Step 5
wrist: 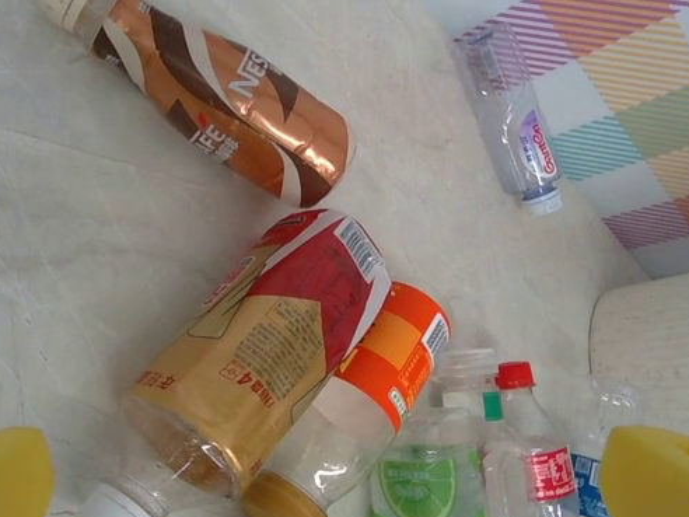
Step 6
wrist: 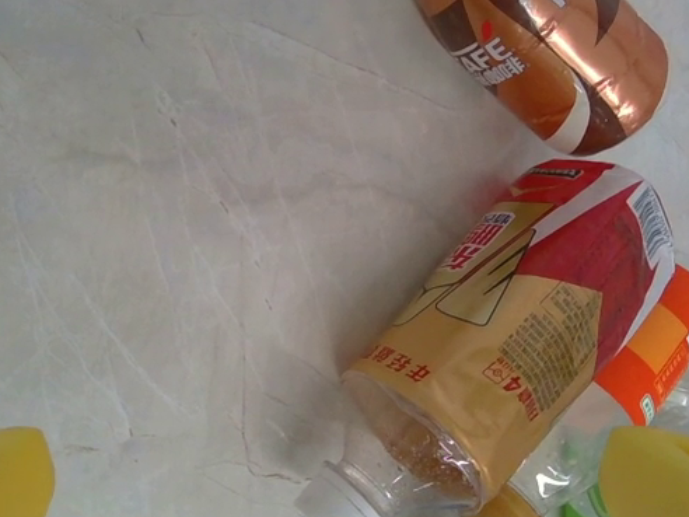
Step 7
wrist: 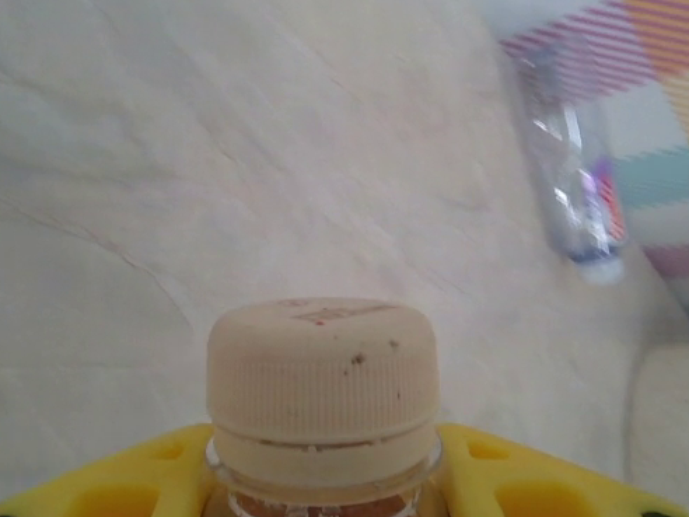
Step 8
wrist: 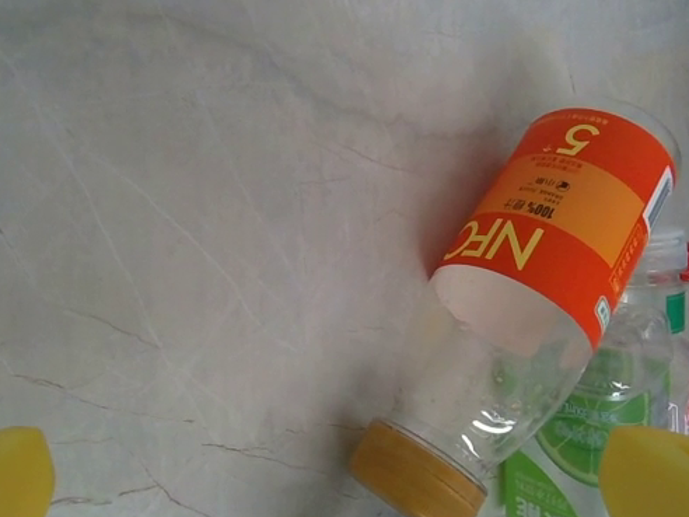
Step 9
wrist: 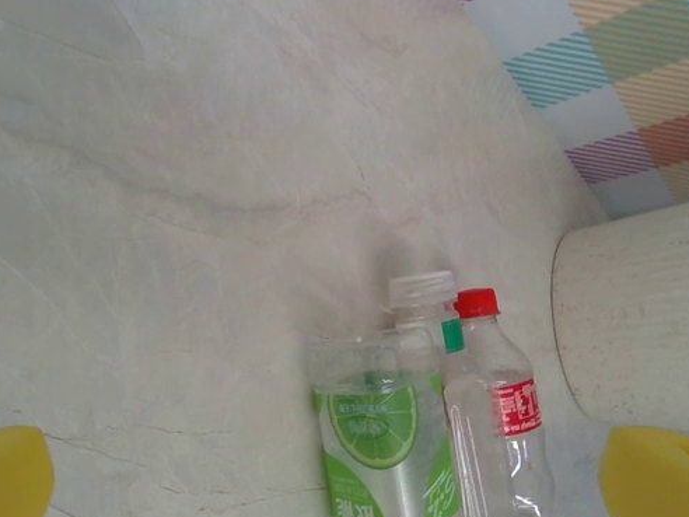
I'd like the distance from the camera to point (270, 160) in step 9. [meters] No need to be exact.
It's 0.30 meters away.
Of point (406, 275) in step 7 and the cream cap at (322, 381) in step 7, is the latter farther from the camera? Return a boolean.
false
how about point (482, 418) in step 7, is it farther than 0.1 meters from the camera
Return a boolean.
true
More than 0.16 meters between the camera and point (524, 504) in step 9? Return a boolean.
true
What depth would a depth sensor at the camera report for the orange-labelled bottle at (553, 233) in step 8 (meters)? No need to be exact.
0.17 meters, roughly.
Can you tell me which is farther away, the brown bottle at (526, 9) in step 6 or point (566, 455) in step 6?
I'd go with point (566, 455) in step 6.
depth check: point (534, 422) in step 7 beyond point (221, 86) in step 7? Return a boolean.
true
